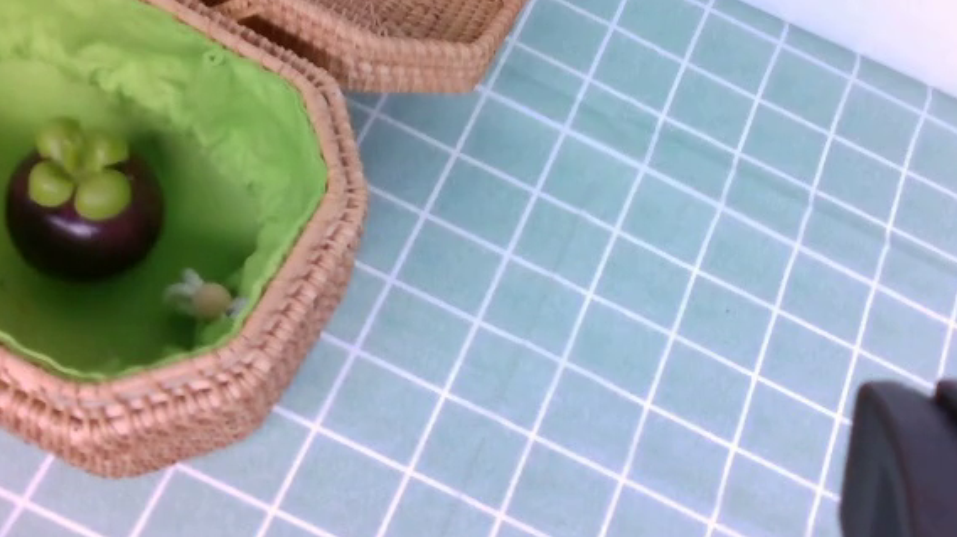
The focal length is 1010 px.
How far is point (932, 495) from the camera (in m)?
0.090
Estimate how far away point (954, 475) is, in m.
0.093
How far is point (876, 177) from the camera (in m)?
0.619
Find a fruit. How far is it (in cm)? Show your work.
Location: (81, 194)
Opposite edges: (19, 165), (150, 249)
Size in the image = √((150 − 19)² + (249 − 165)²) = 156 px
Actual size ≈ 7.2 cm
Distance from the camera = focal length × actual size / size in the image = 1010 × 7.2 / 156 = 46.6 cm
